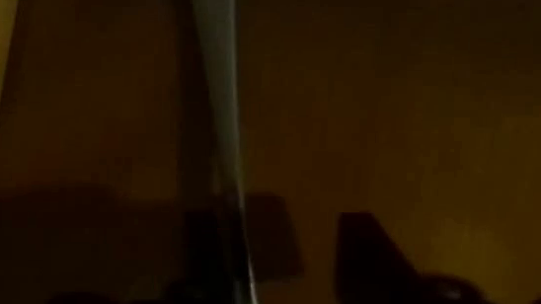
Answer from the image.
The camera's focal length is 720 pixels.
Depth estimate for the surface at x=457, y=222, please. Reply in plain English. Somewhere near 8 inches.
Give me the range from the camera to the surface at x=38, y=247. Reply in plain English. Somewhere near 8 inches.
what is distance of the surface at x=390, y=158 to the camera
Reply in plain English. Looks like 8 inches.
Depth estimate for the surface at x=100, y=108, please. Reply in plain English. That's 7 inches.
